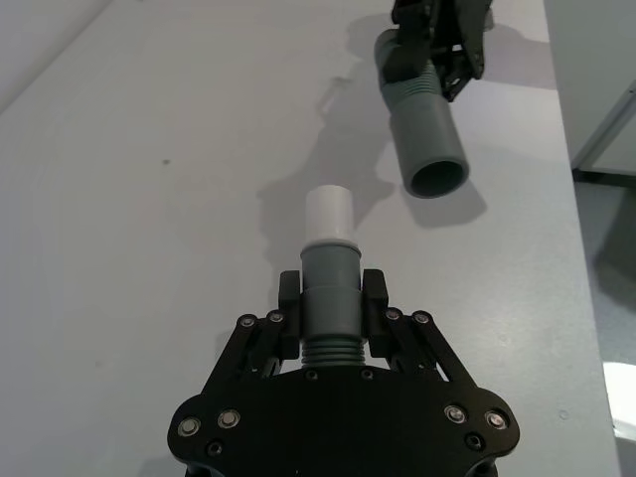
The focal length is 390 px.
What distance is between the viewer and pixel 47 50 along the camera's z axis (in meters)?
0.34

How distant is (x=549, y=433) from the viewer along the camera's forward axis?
0.673 ft

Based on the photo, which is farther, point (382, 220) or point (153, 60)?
point (153, 60)

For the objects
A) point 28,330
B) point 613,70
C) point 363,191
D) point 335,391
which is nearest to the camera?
point 335,391

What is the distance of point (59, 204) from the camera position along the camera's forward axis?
0.26 metres

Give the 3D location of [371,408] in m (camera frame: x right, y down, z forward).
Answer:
(0.015, 0.046, 0.106)

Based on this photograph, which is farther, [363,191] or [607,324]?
[607,324]

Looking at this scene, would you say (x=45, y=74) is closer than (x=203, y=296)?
No

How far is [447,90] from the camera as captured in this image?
228 mm

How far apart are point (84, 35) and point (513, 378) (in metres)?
0.45

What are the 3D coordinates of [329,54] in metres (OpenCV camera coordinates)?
(0.011, -0.171, 0.359)

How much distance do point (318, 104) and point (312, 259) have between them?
195 millimetres

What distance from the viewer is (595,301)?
3.798 ft

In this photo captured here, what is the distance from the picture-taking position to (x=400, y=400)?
109 mm

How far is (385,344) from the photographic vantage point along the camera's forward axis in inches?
5.91

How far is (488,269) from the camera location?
0.25 meters

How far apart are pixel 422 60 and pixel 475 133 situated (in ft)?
0.50

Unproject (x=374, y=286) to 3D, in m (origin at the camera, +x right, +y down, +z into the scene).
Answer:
(0.024, 0.020, 0.164)

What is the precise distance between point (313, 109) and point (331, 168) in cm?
6.3

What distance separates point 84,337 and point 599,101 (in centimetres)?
135.3

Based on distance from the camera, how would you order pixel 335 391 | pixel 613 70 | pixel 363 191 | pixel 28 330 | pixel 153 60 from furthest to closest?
pixel 613 70 > pixel 153 60 > pixel 363 191 > pixel 28 330 > pixel 335 391

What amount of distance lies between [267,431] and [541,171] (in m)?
0.29

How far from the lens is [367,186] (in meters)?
0.28
